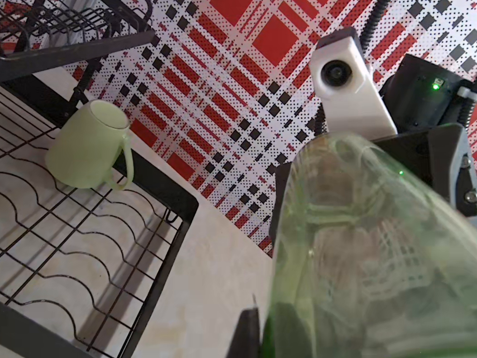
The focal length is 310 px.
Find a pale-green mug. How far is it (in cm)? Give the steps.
Position in the image: (93, 137)
Edges: (88, 187), (92, 100)
Size in pixels = sqrt((92 - 88)**2 + (187 - 100)**2) = 87 px
True size ~ 12.1 cm
Distance from the camera = focal length * true size / size in pixels = 310 * 12.1 / 87 = 43.1 cm
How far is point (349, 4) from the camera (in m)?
0.581
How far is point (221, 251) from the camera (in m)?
0.600
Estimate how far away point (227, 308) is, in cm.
51.5
